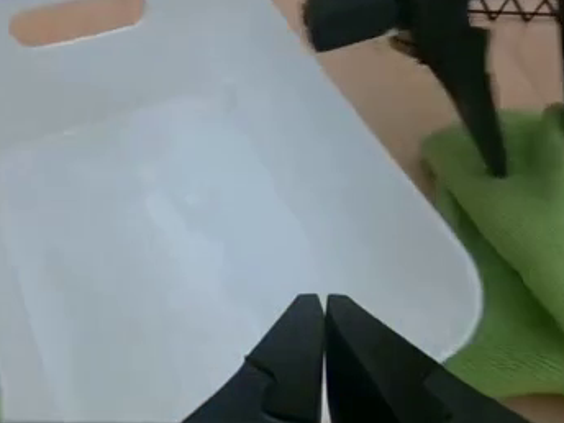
The point at x=384, y=131 appears at a camera distance of 0.292 m.
Of the point at x=512, y=58 and the point at x=140, y=297, the one sitting further away is the point at x=512, y=58.
The distance between the lens and the point at x=222, y=89 is 0.275 m.
